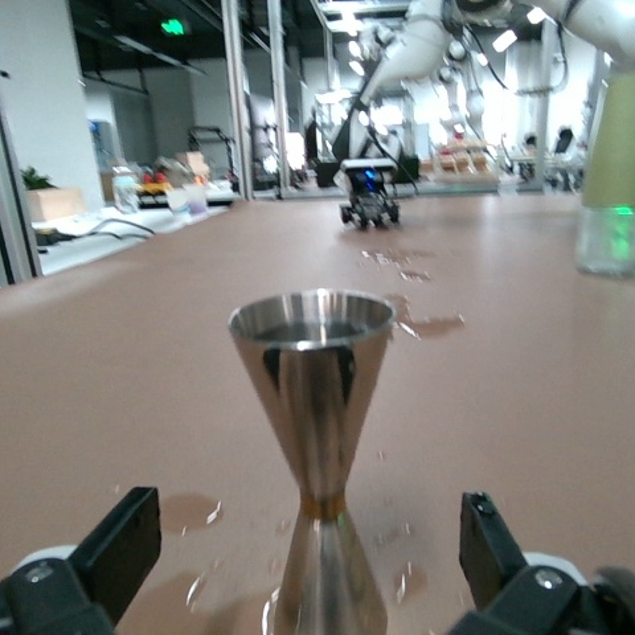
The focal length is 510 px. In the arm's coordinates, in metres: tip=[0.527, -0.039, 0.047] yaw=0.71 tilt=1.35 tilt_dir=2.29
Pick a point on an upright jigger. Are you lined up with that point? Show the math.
Upright jigger: pixel (312, 398)
Going straight down, the gripper lands at: (310, 516)
Error right in the image ≈ 0.005 m
Error up in the image ≈ -0.012 m (as if seen from straight overhead; perspective puts the point's pixel above the landing spot)
Image right, in the arm's axes = (cos(yaw), sin(yaw)) = (cos(0.71), sin(0.71)) = (0.758, 0.652)
Image up, in the arm's axes = (-sin(yaw), cos(yaw)) = (-0.652, 0.758)
Move = error right * image right + error up * image up = 0.005 * (0.758, 0.652) + (-0.012) * (-0.652, 0.758) = (0.012, -0.006) m
New position = tip + move = (0.527, -0.039) + (0.012, -0.006) = (0.539, -0.045) m
Distance to move = sqrt(0.012^2 + (-0.006)^2) = 0.013 m
Lined up (within 0.02 m)? 0.013 < 0.02, so yes
